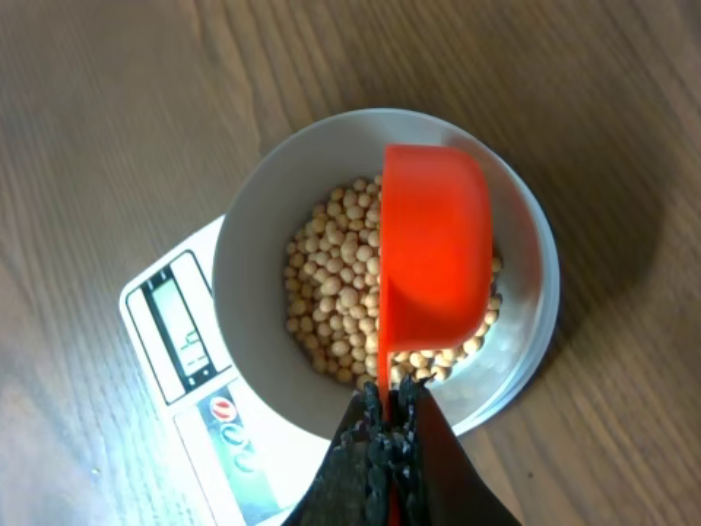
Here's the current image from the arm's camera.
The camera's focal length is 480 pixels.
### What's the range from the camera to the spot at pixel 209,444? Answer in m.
0.249

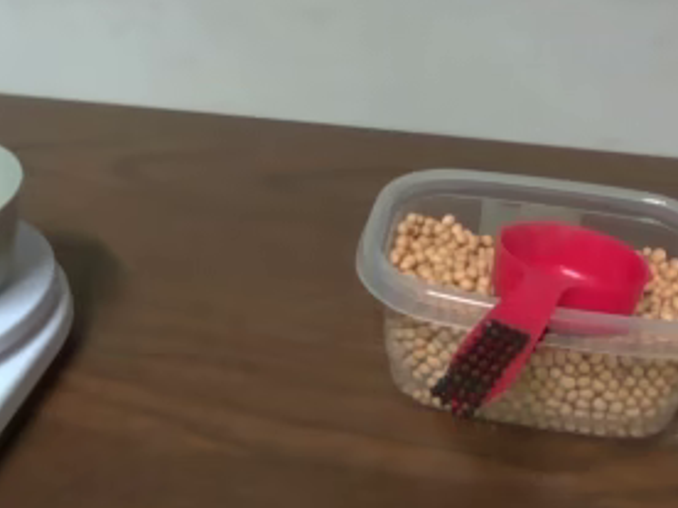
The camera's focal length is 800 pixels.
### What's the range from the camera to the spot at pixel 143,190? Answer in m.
0.522

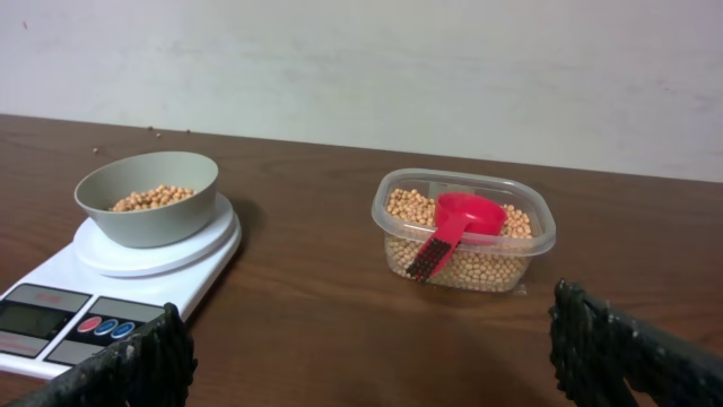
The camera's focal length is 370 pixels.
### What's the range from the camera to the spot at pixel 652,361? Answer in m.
0.063

